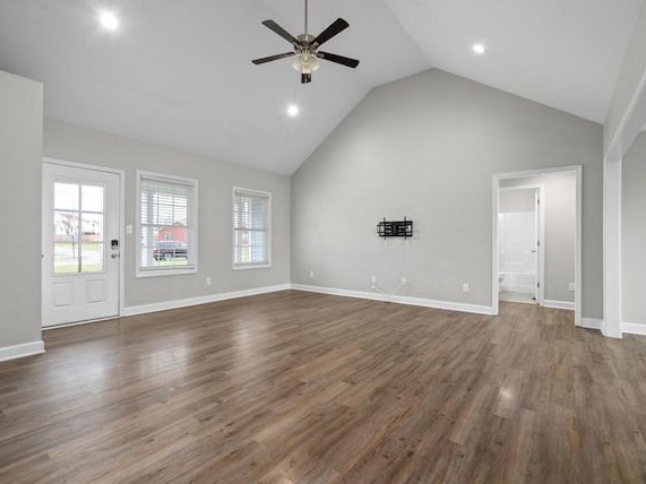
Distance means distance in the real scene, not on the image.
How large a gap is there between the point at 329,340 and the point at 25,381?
2.71m

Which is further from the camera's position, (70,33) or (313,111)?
(313,111)

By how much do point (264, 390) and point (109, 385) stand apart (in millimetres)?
1235

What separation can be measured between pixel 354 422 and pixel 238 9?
4.57 m

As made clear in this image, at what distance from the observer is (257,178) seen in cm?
689

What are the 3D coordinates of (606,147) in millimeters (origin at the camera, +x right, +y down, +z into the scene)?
(3317, -1105, 3838)

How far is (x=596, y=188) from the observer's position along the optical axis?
427cm

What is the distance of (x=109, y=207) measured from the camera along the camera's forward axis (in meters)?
4.74

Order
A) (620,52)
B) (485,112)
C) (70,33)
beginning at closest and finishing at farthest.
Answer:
(620,52) → (70,33) → (485,112)

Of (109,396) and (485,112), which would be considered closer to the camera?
(109,396)

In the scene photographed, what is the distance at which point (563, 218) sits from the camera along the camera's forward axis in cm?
550

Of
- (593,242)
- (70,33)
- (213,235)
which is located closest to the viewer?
(70,33)

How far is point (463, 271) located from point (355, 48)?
3.91m

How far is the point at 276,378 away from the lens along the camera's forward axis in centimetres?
269

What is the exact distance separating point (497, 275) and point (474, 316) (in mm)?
706

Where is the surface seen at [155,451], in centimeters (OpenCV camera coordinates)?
(-90, 112, 174)

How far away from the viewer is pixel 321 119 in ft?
21.2

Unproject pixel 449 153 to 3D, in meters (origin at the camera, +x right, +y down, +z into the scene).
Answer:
(2.10, -1.47, 5.43)

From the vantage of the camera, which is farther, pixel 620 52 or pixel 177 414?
pixel 620 52

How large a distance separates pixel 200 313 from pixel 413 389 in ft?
12.0

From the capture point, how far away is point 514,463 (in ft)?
5.49

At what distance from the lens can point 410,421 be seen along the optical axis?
206 centimetres

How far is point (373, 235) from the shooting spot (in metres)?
6.30
